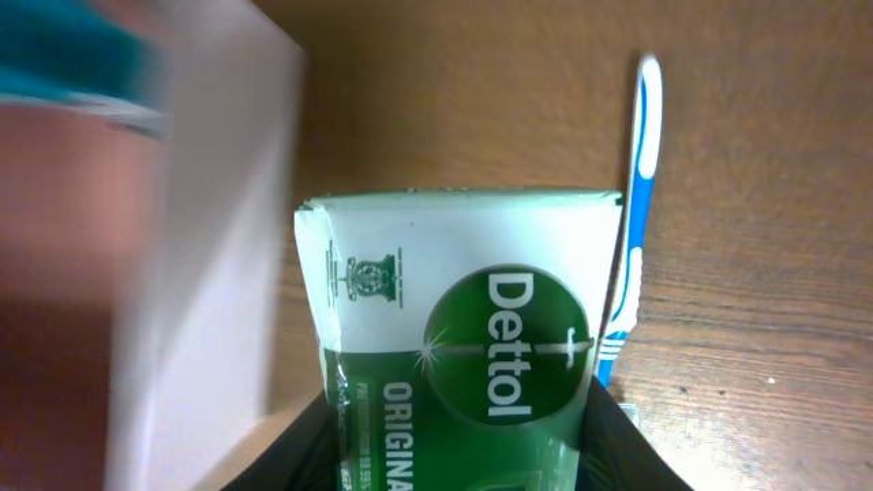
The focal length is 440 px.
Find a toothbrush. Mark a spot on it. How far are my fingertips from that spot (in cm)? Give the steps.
Where the fingertips would meet: at (431, 406), depth ≈ 9.5 cm
Toothbrush: at (649, 87), depth ≈ 18.9 cm
Ahead = object depth − fingertip depth = 18.9 − 9.5 = 9.4 cm
Right of the fingertips ≈ 9.4 cm
Down from the fingertips ≈ -10.2 cm
Total distance = √(ahead² + right² + down²) = √(9.4² + 9.4² + (-10.2)²) = 16.8 cm
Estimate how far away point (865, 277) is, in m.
0.193
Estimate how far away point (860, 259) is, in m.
0.193
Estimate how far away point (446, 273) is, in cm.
7.2
